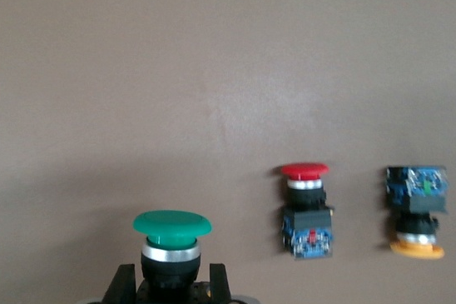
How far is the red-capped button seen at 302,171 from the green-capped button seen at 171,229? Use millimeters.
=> Close to 153 millimeters.
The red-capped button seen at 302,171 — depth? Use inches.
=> Approximately 10.3 inches.
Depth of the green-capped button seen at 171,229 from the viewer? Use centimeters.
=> Depth: 14.7 centimeters.
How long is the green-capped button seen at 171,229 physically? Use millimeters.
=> About 36 millimeters, I think.
